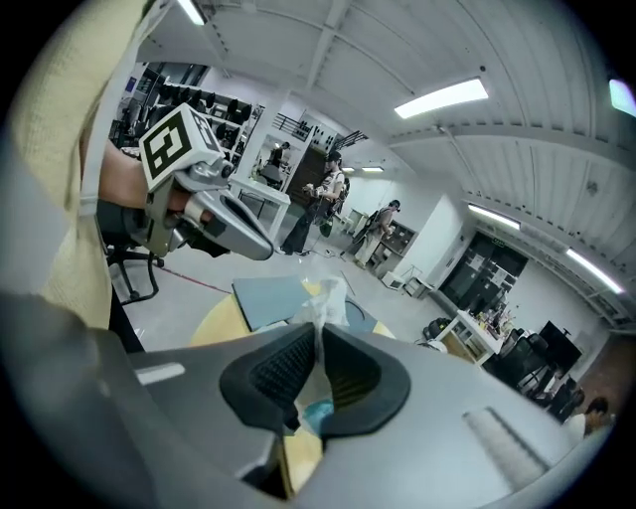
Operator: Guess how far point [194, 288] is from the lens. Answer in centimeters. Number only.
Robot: 99.7
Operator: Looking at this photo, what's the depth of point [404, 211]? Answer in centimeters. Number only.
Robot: 336.0
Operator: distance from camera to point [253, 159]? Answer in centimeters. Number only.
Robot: 255.8
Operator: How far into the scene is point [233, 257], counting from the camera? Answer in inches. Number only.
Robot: 62.3
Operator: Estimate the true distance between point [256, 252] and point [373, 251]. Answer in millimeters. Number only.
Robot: 3369
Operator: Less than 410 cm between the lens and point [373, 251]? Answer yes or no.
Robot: Yes.
